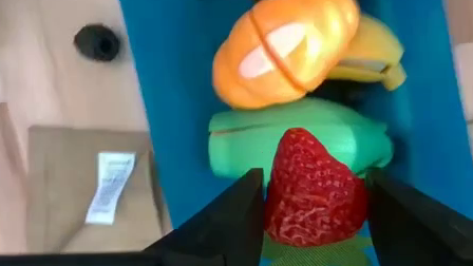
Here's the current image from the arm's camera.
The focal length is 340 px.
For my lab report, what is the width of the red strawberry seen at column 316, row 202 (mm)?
The red strawberry seen at column 316, row 202: about 28 mm.
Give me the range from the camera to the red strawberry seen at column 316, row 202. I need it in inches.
Roughly 3.7 in.
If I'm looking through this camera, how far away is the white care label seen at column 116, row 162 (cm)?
Its depth is about 22.1 cm.
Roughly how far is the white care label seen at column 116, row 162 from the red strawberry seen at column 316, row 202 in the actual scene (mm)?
They're about 174 mm apart.
